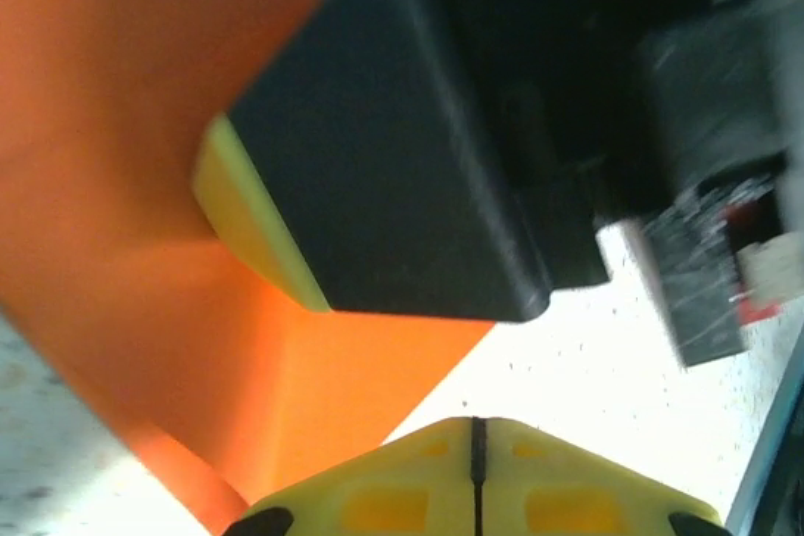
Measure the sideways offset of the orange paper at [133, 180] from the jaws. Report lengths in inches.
I'd say 2.7 inches left.
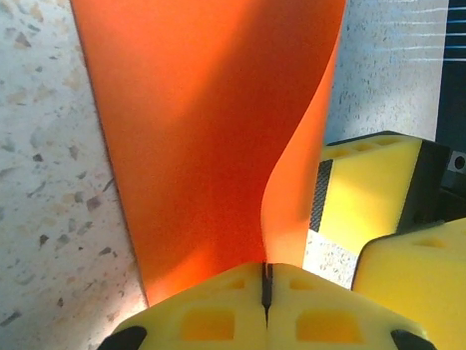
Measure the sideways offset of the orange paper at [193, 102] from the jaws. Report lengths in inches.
I'd say 0.7 inches left.
